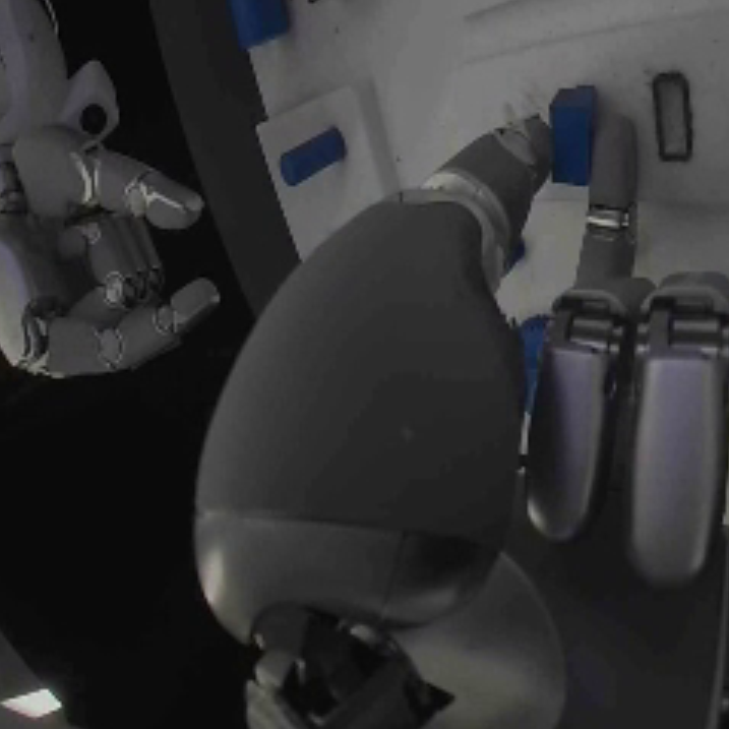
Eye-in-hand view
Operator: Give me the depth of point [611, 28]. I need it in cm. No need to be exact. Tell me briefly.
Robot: Somewhere near 9 cm.
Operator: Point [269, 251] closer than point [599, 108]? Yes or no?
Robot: no
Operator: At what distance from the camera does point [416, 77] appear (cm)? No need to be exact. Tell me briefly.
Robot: Looks like 17 cm.
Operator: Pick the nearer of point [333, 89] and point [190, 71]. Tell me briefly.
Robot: point [333, 89]
